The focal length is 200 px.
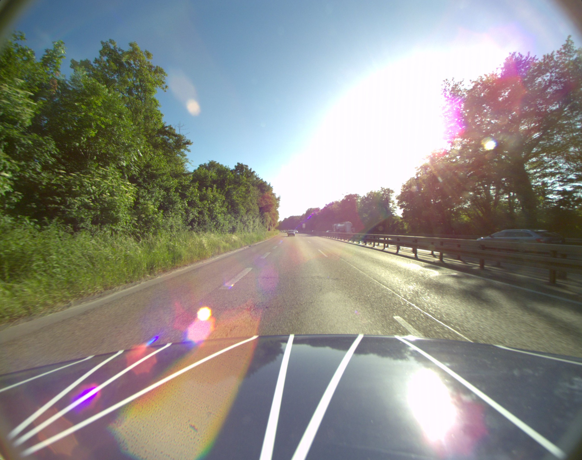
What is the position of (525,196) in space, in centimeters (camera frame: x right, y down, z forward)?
(2527, -382, 2212)

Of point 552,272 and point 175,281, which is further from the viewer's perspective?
point 175,281

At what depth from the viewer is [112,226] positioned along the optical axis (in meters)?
8.73

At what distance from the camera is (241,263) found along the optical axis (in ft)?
34.7

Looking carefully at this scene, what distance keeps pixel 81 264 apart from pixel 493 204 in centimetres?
4664

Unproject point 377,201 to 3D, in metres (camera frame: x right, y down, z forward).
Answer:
(21.12, -7.66, 50.65)

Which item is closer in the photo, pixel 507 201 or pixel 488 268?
pixel 488 268

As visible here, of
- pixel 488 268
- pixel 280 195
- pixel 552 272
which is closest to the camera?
pixel 552 272

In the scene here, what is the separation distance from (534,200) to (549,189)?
141 inches

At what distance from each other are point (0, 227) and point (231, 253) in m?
10.4

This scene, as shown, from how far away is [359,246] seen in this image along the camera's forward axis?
17233 millimetres

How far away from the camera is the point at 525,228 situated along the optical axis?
20196 mm

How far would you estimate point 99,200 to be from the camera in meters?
8.45

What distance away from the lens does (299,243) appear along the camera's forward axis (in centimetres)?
2336

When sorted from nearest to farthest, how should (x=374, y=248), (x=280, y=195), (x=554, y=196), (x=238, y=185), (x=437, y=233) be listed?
(x=374, y=248) < (x=554, y=196) < (x=238, y=185) < (x=437, y=233) < (x=280, y=195)

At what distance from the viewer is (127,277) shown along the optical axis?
6217 millimetres

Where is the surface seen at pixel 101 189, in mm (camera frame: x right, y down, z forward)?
(-7892, -1758, 8465)

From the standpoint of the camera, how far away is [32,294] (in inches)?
162

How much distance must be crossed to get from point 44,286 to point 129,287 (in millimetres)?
1760

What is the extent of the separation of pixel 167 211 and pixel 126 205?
4.42 metres

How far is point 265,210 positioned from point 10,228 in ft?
182

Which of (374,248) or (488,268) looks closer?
(488,268)

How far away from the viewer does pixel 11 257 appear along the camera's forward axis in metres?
4.24
